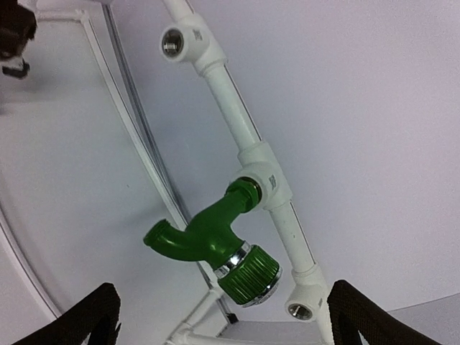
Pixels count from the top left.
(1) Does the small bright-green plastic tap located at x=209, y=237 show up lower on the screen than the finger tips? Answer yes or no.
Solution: No.
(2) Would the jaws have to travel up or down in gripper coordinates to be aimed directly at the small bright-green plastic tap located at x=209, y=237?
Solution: Down.
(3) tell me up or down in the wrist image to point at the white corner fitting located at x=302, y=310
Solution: Down.
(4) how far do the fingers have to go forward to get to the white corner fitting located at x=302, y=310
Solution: 76 mm.
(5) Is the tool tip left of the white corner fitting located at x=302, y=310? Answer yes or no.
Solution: Yes.
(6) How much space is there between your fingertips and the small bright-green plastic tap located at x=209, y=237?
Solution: 67 mm.
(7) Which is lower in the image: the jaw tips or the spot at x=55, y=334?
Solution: The spot at x=55, y=334.
